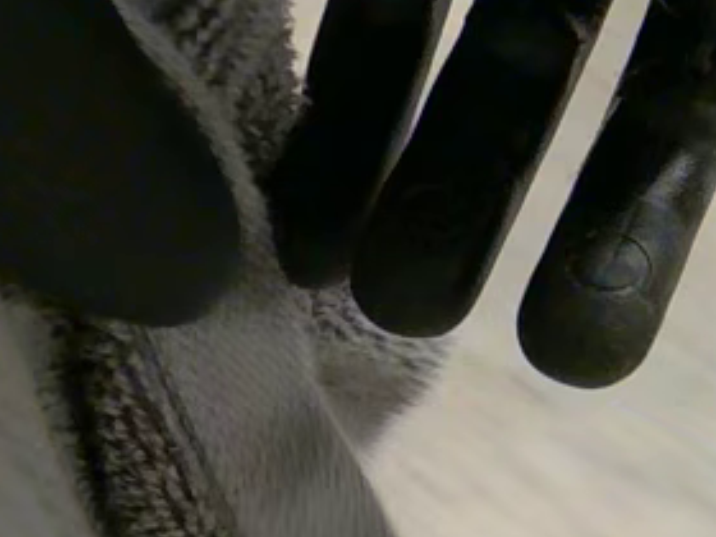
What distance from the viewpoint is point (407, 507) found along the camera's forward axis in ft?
1.957

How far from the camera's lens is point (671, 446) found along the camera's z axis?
0.554 m

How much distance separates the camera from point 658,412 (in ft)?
1.835

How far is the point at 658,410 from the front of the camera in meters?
0.559

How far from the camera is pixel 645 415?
561 mm

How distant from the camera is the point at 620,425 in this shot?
565 mm
